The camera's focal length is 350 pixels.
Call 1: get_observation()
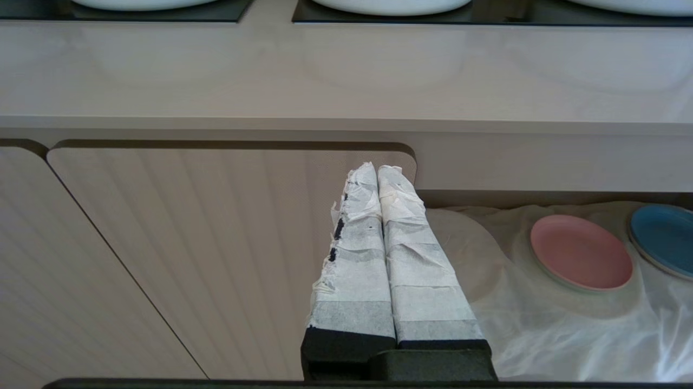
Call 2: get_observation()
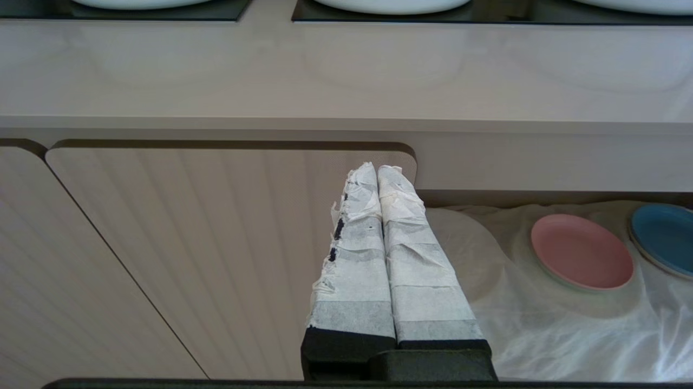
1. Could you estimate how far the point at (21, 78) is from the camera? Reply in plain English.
About 41.9 cm.
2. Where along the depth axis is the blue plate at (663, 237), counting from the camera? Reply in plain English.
Maybe 77.7 cm.
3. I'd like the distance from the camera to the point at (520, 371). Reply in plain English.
Its depth is about 67.8 cm.
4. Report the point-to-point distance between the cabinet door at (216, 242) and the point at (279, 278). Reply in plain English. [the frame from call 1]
About 11.5 cm, straight-line.
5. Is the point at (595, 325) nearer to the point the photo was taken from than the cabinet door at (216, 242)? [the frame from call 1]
No
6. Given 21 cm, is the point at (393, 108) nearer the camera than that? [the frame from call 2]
No
